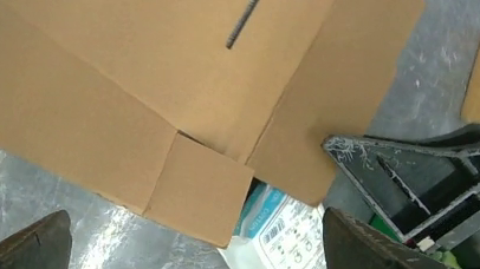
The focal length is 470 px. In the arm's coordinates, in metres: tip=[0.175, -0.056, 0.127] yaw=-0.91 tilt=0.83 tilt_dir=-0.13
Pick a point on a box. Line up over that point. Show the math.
Box: pixel (161, 39)
Going straight down, the gripper lands at: (55, 146)
Offset right in the picture ≈ 0.070 m
Offset up in the picture ≈ 0.049 m
Picture right, in the arm's axes = (cos(yaw), sin(yaw)) = (cos(-0.91), sin(-0.91)) = (0.614, -0.790)
Picture up, in the arm's axes = (-sin(yaw), cos(yaw)) = (0.790, 0.614)
Move = offset right × picture right + offset up × picture up = 0.070 × (0.614, -0.790) + 0.049 × (0.790, 0.614) = (0.082, -0.025) m
Goal = tip + move = (0.175, -0.056) + (0.082, -0.025) = (0.257, -0.081) m
Length of the move = √(0.082² + (-0.025)²) = 0.086 m
Lined up before the move (within 0.02 m)? 0.086 ≥ 0.02, so no
